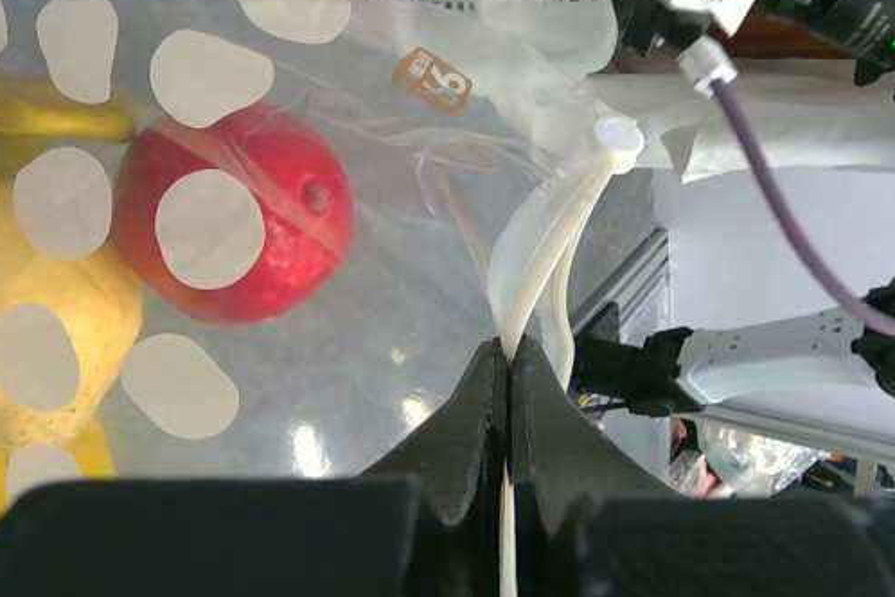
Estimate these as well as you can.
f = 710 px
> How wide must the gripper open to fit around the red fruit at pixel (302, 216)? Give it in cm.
6.3
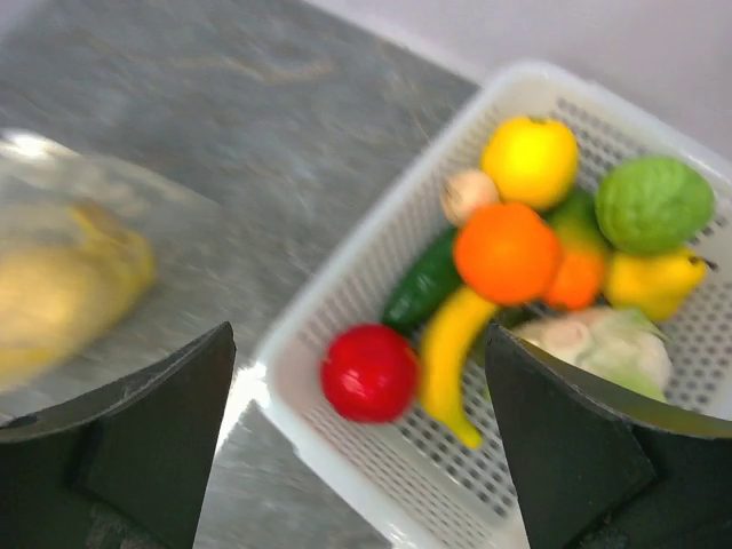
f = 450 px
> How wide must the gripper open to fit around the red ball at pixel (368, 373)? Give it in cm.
7.3
